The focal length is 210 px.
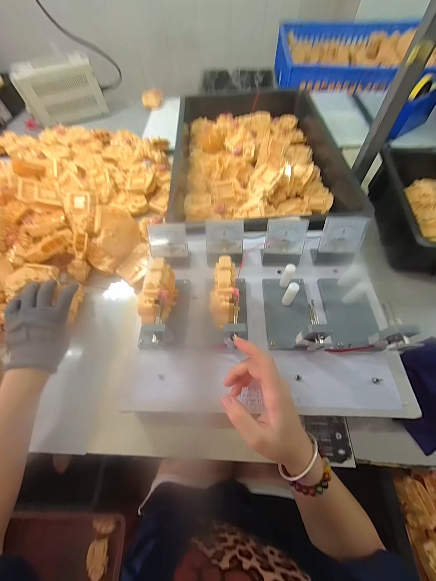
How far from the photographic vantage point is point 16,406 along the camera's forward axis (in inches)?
11.31

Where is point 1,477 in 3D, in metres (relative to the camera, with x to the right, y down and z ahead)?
(-0.276, 0.239, 0.265)

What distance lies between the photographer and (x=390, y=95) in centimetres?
41.3

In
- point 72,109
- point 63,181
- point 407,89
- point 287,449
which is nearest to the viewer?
point 287,449

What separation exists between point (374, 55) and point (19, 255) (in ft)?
5.762

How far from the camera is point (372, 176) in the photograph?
540 mm

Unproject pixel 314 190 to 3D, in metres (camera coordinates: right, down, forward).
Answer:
(0.242, -0.252, 0.523)

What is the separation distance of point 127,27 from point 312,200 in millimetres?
2226

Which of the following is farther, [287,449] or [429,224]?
[429,224]

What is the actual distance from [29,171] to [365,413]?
908mm

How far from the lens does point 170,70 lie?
5.677 feet

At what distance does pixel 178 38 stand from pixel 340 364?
8.086 feet

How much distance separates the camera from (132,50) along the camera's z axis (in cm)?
165.3

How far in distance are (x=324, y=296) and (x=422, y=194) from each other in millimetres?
344

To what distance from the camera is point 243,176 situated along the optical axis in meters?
0.540

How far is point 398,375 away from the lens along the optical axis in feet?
0.951

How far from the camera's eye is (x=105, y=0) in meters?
1.439

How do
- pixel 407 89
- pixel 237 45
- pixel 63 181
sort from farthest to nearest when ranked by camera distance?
pixel 237 45 → pixel 63 181 → pixel 407 89

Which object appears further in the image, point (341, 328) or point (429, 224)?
point (429, 224)

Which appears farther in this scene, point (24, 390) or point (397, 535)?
point (397, 535)

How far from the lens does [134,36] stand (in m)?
1.591

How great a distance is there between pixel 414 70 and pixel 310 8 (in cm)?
208.2

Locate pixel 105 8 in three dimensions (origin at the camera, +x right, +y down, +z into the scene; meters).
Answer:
(-0.794, -1.990, 1.469)
